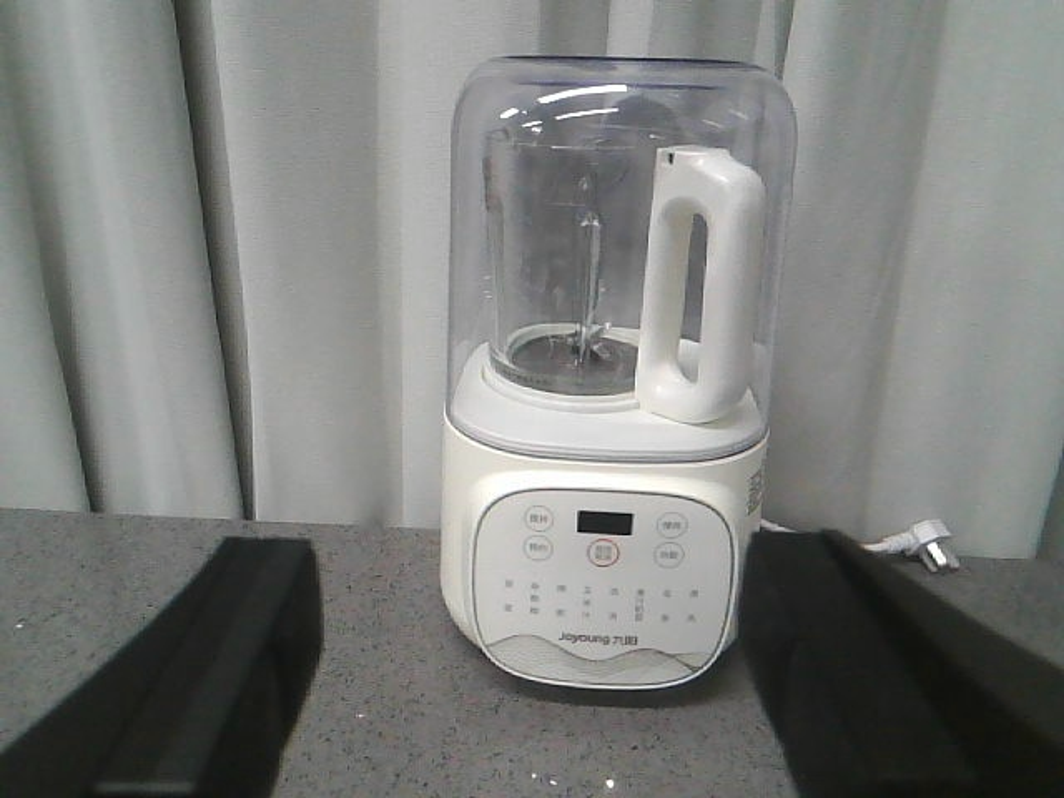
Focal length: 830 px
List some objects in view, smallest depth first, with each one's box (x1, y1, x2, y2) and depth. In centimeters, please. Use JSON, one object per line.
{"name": "gray curtain", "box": [0, 0, 1064, 557], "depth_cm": 61.6}
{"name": "white power cord", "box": [863, 519, 959, 574], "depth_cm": 63.0}

